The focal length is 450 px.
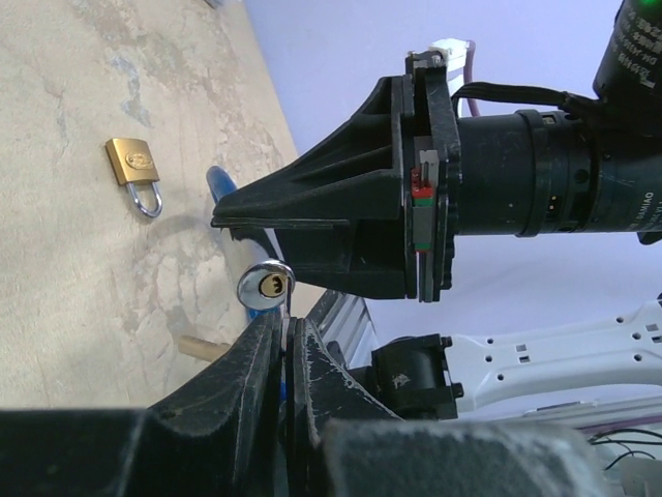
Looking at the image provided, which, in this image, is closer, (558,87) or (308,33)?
(558,87)

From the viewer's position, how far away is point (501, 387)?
0.40 m

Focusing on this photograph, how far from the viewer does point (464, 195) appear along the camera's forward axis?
19.8 cm

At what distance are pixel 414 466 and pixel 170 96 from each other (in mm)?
421

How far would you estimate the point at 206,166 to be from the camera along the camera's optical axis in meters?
0.42

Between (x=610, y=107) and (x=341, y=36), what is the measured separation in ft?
1.86

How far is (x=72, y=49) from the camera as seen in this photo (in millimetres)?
294

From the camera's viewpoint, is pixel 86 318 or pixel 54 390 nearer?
pixel 54 390

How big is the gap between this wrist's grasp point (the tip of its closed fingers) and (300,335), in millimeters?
31

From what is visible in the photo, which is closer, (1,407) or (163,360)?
(1,407)

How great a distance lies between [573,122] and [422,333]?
596mm

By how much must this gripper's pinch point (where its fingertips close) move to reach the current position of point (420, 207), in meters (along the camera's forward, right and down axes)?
(0.031, 0.051, -0.042)

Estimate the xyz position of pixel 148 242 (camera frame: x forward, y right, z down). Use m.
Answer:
(0.312, -0.131, -0.004)

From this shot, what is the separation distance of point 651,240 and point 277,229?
0.586ft

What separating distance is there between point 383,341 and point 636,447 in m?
0.41

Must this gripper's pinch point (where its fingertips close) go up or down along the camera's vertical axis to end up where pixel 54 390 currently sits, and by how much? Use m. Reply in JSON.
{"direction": "down", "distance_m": 0.047}

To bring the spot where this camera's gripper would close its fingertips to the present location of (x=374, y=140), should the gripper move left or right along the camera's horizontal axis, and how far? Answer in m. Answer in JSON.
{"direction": "right", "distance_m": 0.036}

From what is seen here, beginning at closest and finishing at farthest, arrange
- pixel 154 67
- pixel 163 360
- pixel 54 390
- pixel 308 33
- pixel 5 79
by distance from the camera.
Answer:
pixel 54 390 < pixel 5 79 < pixel 163 360 < pixel 154 67 < pixel 308 33

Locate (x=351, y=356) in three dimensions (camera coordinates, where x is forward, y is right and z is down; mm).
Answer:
(645, 28, 157)

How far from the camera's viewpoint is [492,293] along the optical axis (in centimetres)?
70.7

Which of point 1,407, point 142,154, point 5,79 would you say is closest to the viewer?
point 1,407

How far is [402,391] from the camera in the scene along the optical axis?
1.361 feet

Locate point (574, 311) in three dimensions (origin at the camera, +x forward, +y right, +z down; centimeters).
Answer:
(67.9, 36.4, 9.4)

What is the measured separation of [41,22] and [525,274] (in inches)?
25.95

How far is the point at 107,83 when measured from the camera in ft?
1.04

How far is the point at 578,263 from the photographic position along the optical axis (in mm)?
661

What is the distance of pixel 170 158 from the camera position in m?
0.37
